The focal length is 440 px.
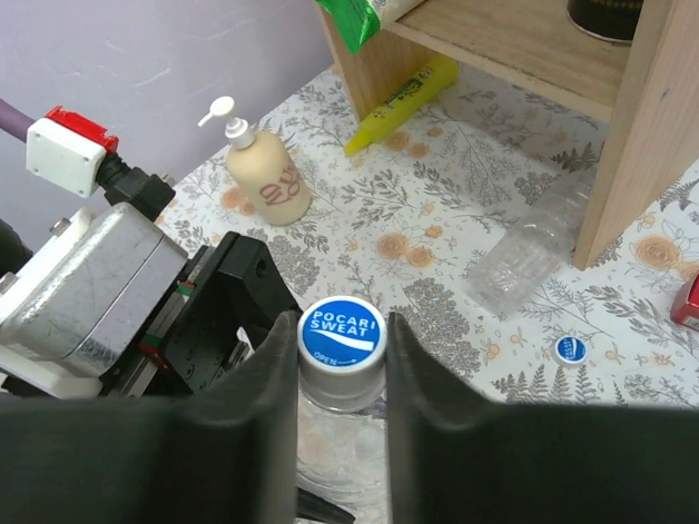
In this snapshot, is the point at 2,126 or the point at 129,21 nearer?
the point at 2,126

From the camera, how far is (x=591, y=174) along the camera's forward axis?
48.3 cm

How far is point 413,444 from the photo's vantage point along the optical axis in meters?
0.078

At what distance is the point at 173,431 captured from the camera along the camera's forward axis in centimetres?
4.2

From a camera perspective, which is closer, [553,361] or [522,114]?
[553,361]

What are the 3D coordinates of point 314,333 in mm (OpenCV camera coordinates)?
(-10, 21, 130)

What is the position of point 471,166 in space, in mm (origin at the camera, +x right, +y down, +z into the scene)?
(162, -127, 581)

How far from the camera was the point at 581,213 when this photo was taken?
18.60 inches

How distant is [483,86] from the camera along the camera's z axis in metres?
0.650

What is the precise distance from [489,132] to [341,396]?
0.554m

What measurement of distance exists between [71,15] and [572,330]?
705 millimetres

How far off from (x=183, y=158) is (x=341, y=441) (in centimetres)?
70.7

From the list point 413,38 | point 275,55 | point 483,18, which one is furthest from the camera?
point 275,55

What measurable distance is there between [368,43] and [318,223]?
252 millimetres

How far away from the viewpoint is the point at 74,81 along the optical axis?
0.598m

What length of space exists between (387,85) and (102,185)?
1.945 ft

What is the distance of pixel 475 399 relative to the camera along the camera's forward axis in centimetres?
7.6

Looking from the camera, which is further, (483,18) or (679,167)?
(679,167)

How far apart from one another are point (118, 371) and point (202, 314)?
3.6cm

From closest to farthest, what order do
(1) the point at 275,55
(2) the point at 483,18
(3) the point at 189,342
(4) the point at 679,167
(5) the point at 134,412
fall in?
1. (5) the point at 134,412
2. (3) the point at 189,342
3. (2) the point at 483,18
4. (4) the point at 679,167
5. (1) the point at 275,55

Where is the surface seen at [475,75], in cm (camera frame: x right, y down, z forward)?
(19.3, -28.6, 66.8)

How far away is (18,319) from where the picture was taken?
0.096 metres

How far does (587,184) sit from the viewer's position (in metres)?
0.483
